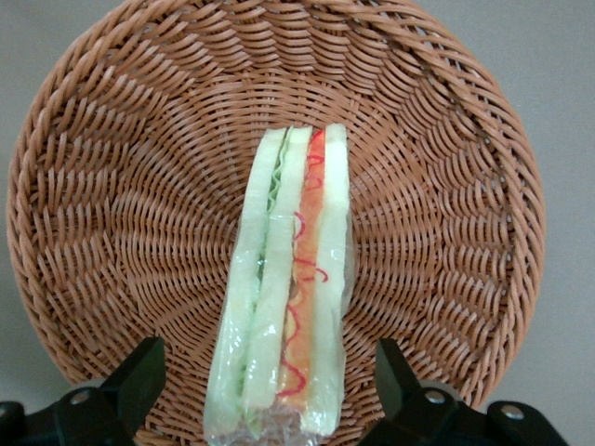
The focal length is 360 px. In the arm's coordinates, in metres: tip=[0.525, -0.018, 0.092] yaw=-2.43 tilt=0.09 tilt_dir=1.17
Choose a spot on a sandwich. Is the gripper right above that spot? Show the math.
Sandwich: pixel (284, 298)
Spot straight below the gripper: (273, 343)
Error right in the picture: about 0.007 m
Error up in the picture: about 0.026 m
Picture right, in the arm's axes = (cos(yaw), sin(yaw)) = (cos(-2.43), sin(-2.43)) = (-0.757, -0.653)
Picture up, in the arm's axes = (-sin(yaw), cos(yaw)) = (0.653, -0.757)
Move = error right * picture right + error up * picture up = 0.007 * (-0.757, -0.653) + 0.026 * (0.653, -0.757) = (0.012, -0.024) m
Goal = tip + move = (0.525, -0.018) + (0.012, -0.024) = (0.537, -0.042) m
Length of the move = sqrt(0.012^2 + (-0.024)^2) = 0.027 m
Lined up (within 0.02 m)? 0.027 >= 0.02, so no
